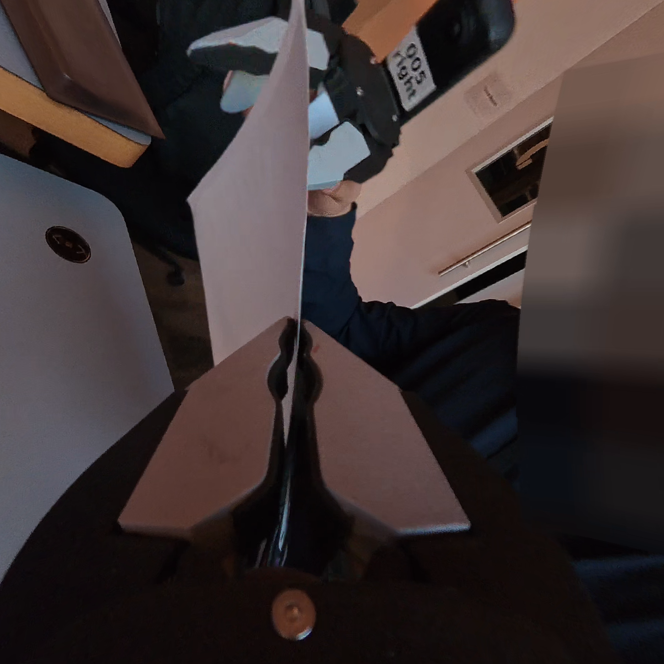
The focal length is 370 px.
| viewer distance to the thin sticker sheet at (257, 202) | 0.153 meters |
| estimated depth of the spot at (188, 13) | 0.729 meters |
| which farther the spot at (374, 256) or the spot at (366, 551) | the spot at (374, 256) |
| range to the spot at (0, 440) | 0.191 meters |
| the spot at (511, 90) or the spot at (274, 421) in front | the spot at (274, 421) |
